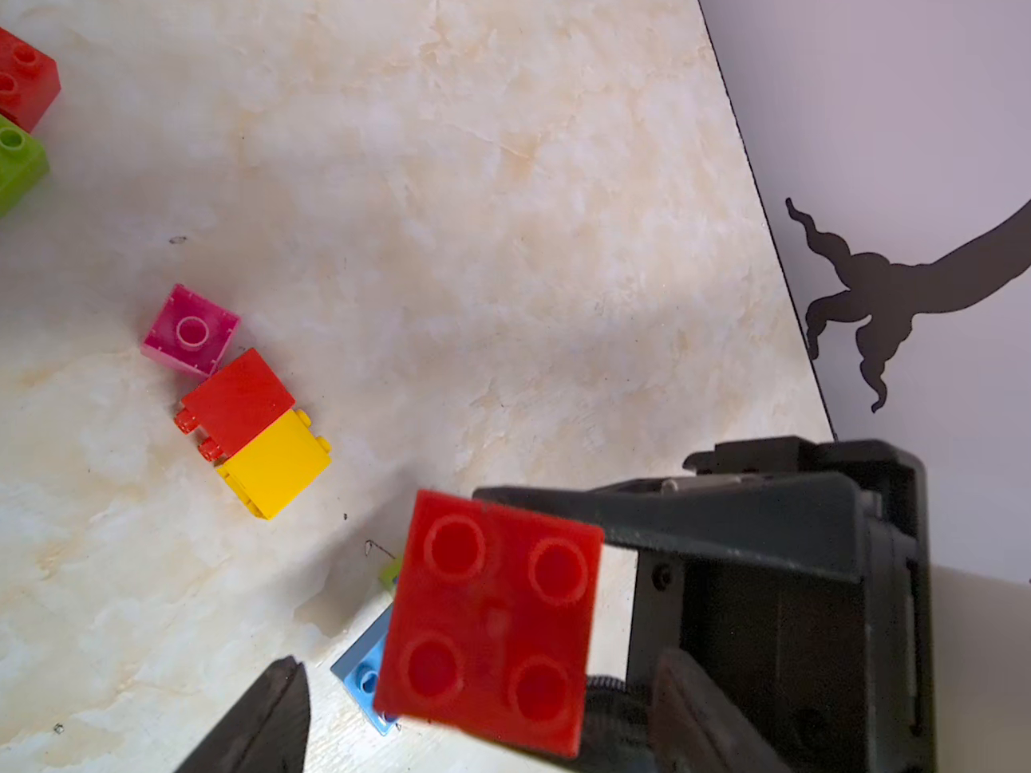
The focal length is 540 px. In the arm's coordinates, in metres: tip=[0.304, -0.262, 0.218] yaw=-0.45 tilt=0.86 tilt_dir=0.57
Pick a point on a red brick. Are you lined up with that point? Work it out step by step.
Red brick: pixel (490, 619)
Spot straight below the gripper: (474, 688)
Offset right in the image ≈ -0.006 m (measured parallel to the ground, though from here the point appears right of the landing spot)
Offset up in the image ≈ 0.013 m
Image right, in the arm's axes = (cos(yaw), sin(yaw)) = (cos(-0.45), sin(-0.45)) = (0.900, -0.435)
Image up, in the arm's axes = (-sin(yaw), cos(yaw)) = (0.435, 0.900)
Move = offset right * image right + offset up * image up = -0.006 * (0.900, -0.435) + 0.013 * (0.435, 0.900) = (0.000, 0.014) m
Target = tip + move = (0.304, -0.262) + (0.000, 0.014) = (0.304, -0.248) m
Distance to move = sqrt(0.000^2 + 0.014^2) = 0.014 m
Lined up (within 0.02 m)? 0.014 < 0.02, so yes
